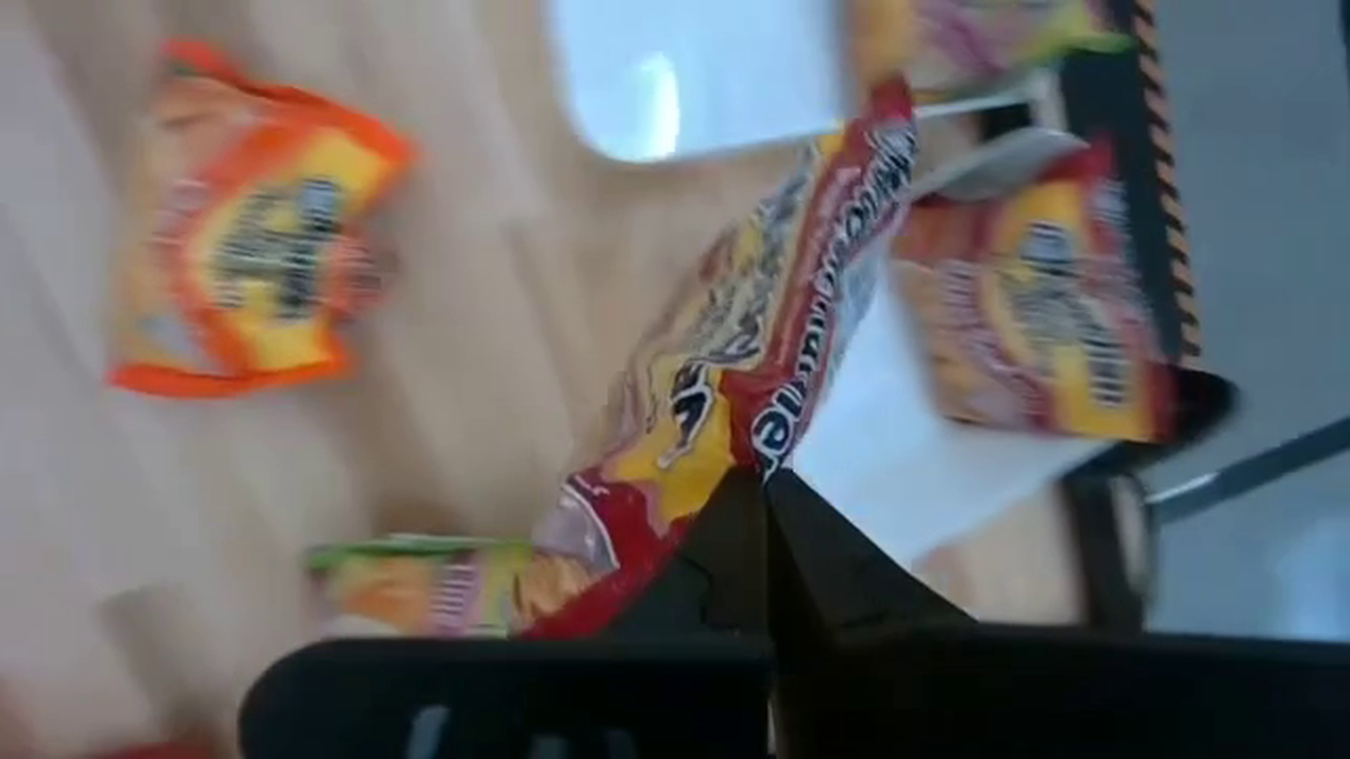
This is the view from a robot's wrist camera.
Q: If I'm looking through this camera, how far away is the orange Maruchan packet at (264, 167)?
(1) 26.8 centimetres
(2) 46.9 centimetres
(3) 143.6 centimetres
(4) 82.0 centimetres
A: 1
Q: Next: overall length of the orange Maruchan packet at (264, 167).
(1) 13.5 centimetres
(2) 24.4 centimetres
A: 1
